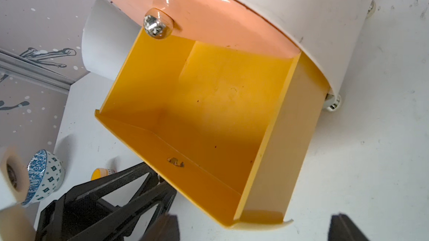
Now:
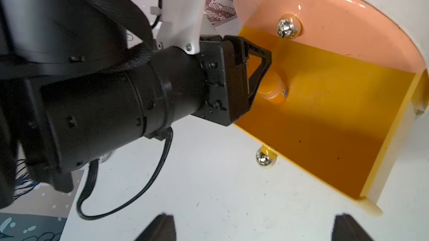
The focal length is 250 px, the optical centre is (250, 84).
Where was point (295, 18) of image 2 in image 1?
[161, 12]
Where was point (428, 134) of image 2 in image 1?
[360, 113]
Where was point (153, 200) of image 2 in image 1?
hidden
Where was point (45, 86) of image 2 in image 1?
out of view
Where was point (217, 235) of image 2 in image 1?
out of view
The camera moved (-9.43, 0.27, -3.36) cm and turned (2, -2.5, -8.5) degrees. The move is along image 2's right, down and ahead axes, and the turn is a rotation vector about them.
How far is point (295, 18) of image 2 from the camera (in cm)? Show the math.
Same point in image 1: (161, 12)
Lens distortion: small, but non-square pixels can throw off triangulation
Depth by eye ≈ 23.2 cm
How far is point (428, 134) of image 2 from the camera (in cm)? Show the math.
Same point in image 1: (360, 113)
Lens distortion: small
Without the rotation = (360, 113) rotated by (-2, 2.5, 8.5) degrees = (368, 140)
Parallax in x = 368 - 428 = -60 px
Pixels from centre = 368 - 250 = 118 px
Depth = (focal length × move right - pixels from centre × move ahead) / parallax = (250 × (-9.43) - 118 × (-3.36)) / (-60) = (-2357.5 - (-396.48)) / (-60) = -1961.02 / (-60) = 32.7 cm
